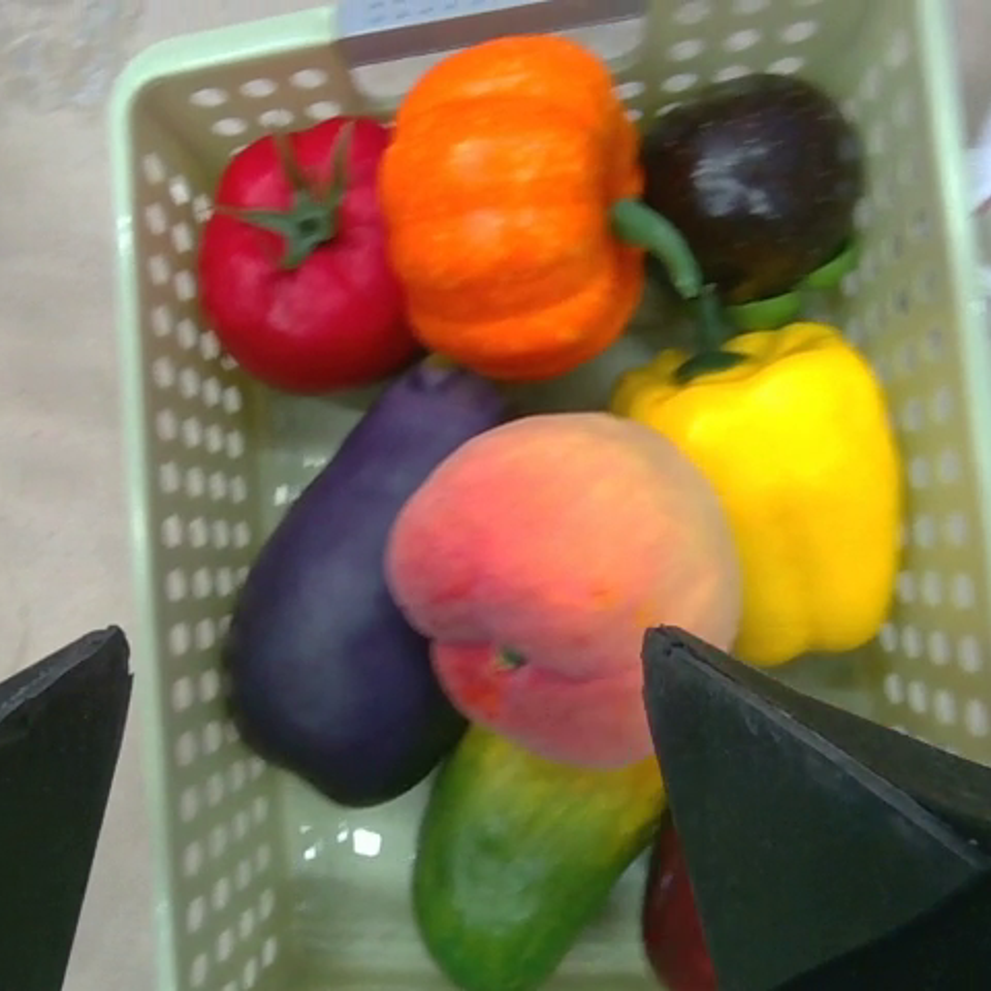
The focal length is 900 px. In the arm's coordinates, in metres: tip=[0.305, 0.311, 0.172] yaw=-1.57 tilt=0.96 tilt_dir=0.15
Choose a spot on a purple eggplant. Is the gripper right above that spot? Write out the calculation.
Purple eggplant: pixel (345, 713)
Where the gripper would land: (446, 654)
Error right in the picture: about -0.030 m
Error up in the picture: about -0.016 m
Picture right, in the arm's axes = (cos(yaw), sin(yaw)) = (cos(-1.57), sin(-1.57)) = (0.001, -1.000)
Picture up, in the arm's axes = (-sin(yaw), cos(yaw)) = (1.000, 0.001)
Move = error right * picture right + error up * picture up = -0.030 * (0.001, -1.000) + (-0.016) * (1.000, 0.001) = (-0.016, 0.030) m
Target = tip + move = (0.305, 0.311) + (-0.016, 0.030) = (0.289, 0.341) m
Distance to move = sqrt((-0.016)^2 + 0.030^2) = 0.034 m
Lined up (within 0.02 m)? 0.034 >= 0.02, so no
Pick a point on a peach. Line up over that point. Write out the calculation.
Peach: pixel (558, 548)
Where the gripper would land: (446, 654)
Error right in the picture: about 0.027 m
Error up in the picture: about 0.022 m
Picture right, in the arm's axes = (cos(yaw), sin(yaw)) = (cos(-1.57), sin(-1.57)) = (0.001, -1.000)
Picture up, in the arm's axes = (-sin(yaw), cos(yaw)) = (1.000, 0.001)
Move = error right * picture right + error up * picture up = 0.027 * (0.001, -1.000) + 0.022 * (1.000, 0.001) = (0.022, -0.027) m
Target = tip + move = (0.305, 0.311) + (0.022, -0.027) = (0.327, 0.284) m
Distance to move = sqrt(0.022^2 + (-0.027)^2) = 0.035 m
Lined up before the move (within 0.02 m)? 0.035 >= 0.02, so no
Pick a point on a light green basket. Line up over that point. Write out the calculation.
Light green basket: pixel (279, 868)
Where the gripper would land: (446, 654)
Error right in the picture: about -0.068 m
Error up in the picture: about -0.072 m
Picture right, in the arm's axes = (cos(yaw), sin(yaw)) = (cos(-1.57), sin(-1.57)) = (0.001, -1.000)
Picture up, in the arm's axes = (-sin(yaw), cos(yaw)) = (1.000, 0.001)
Move = error right * picture right + error up * picture up = -0.068 * (0.001, -1.000) + (-0.072) * (1.000, 0.001) = (-0.072, 0.068) m
Target = tip + move = (0.305, 0.311) + (-0.072, 0.068) = (0.233, 0.379) m
Distance to move = sqrt((-0.072)^2 + 0.068^2) = 0.099 m
Lined up before the move (within 0.02 m)? 0.099 >= 0.02, so no
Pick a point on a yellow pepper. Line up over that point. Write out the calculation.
Yellow pepper: pixel (771, 411)
Where the gripper would land: (446, 654)
Error right in the picture: about 0.078 m
Error up in the picture: about 0.059 m
Picture right, in the arm's axes = (cos(yaw), sin(yaw)) = (cos(-1.57), sin(-1.57)) = (0.001, -1.000)
Picture up, in the arm's axes = (-sin(yaw), cos(yaw)) = (1.000, 0.001)
Move = error right * picture right + error up * picture up = 0.078 * (0.001, -1.000) + 0.059 * (1.000, 0.001) = (0.059, -0.078) m
Target = tip + move = (0.305, 0.311) + (0.059, -0.078) = (0.364, 0.233) m
Distance to move = sqrt(0.059^2 + (-0.078)^2) = 0.098 m
Lined up before the move (within 0.02 m)? 0.098 >= 0.02, so no
